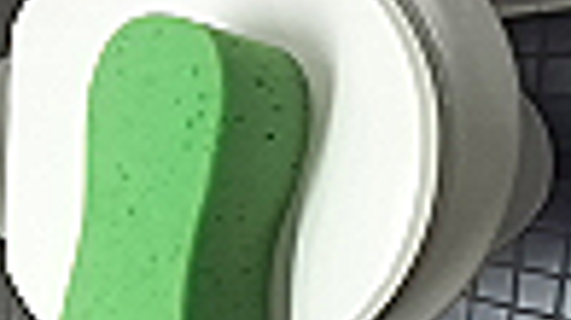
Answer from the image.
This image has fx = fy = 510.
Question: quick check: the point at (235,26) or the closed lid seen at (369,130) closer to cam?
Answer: closed lid seen at (369,130)

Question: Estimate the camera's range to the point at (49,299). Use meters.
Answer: 0.458

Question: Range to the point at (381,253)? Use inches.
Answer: 9.5

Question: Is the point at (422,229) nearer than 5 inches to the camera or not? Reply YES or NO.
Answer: NO

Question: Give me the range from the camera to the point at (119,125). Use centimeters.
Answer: 27.8

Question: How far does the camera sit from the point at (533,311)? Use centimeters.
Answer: 61.6

